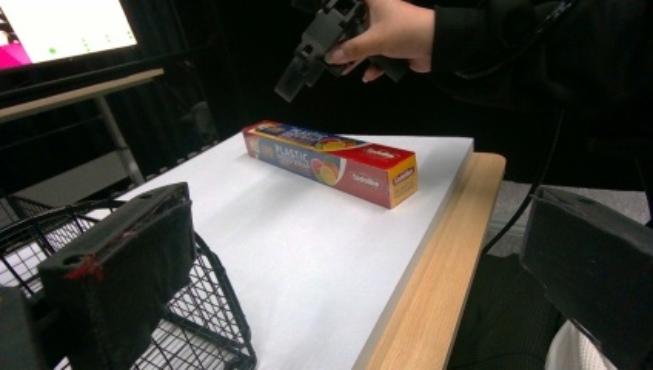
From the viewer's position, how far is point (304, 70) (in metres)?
0.36

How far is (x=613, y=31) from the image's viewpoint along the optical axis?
26.4cm

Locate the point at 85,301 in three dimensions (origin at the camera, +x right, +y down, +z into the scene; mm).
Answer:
(-40, 19, 55)

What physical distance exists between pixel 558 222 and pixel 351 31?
34.3 cm

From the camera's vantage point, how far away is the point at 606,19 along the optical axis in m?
0.26

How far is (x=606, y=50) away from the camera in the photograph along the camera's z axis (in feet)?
0.88

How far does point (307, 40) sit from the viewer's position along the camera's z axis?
350 mm

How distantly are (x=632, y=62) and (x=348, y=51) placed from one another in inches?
9.50

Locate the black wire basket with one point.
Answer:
(214,307)

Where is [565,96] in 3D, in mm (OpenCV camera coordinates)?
(212, -79, 294)

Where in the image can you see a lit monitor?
[70,26]

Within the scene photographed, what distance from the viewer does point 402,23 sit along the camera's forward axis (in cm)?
32.2

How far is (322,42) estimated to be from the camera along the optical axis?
13.73 inches

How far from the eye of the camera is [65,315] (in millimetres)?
55
